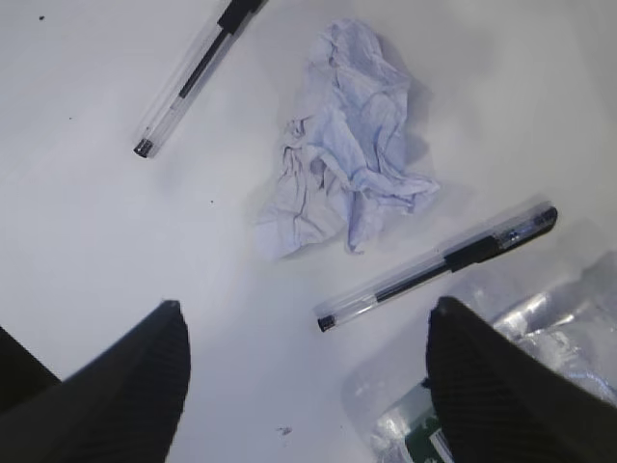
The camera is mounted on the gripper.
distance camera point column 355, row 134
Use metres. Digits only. 0.222
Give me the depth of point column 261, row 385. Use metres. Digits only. 0.285
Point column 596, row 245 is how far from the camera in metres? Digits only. 0.280
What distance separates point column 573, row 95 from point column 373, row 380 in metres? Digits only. 0.201
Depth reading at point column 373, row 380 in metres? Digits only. 0.286
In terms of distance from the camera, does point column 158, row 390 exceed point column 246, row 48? no
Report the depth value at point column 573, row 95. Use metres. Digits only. 0.271
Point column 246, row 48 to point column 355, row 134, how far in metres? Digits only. 0.089
